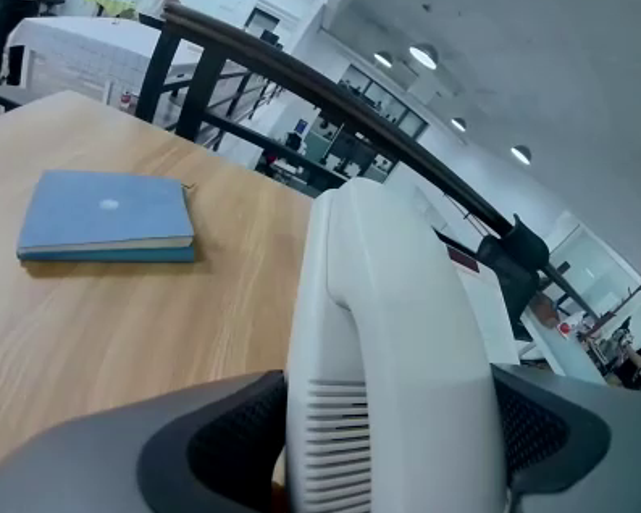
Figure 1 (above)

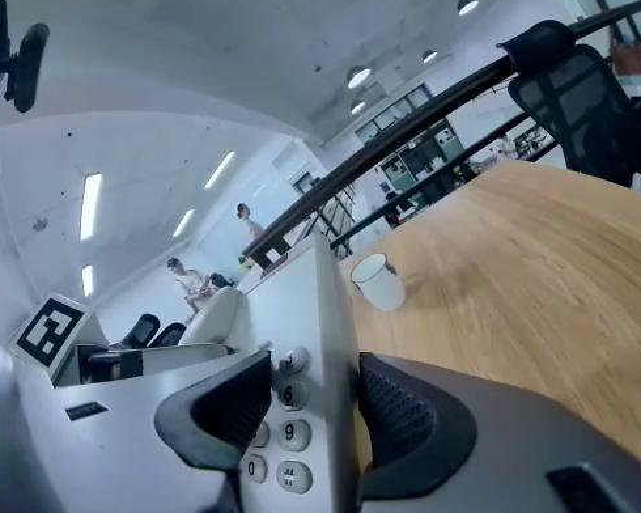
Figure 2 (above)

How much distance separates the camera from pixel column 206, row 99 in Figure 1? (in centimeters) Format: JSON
{"answer_cm": 60.6}
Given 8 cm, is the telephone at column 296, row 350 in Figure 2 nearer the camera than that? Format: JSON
{"answer": false}
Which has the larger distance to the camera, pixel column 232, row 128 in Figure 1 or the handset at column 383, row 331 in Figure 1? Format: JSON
{"answer": "pixel column 232, row 128 in Figure 1"}
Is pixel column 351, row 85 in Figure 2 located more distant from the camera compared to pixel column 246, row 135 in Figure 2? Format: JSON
{"answer": false}
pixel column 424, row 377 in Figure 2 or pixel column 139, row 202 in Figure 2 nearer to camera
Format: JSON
{"answer": "pixel column 424, row 377 in Figure 2"}
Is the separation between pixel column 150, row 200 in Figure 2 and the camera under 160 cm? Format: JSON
{"answer": false}
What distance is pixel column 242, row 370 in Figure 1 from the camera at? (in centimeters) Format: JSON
{"answer_cm": 25.4}
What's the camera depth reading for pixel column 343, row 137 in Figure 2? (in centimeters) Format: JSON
{"answer_cm": 538.0}
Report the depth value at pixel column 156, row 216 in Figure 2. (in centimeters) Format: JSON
{"answer_cm": 399.7}
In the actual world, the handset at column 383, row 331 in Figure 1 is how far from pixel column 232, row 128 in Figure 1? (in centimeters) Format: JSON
{"answer_cm": 74.9}
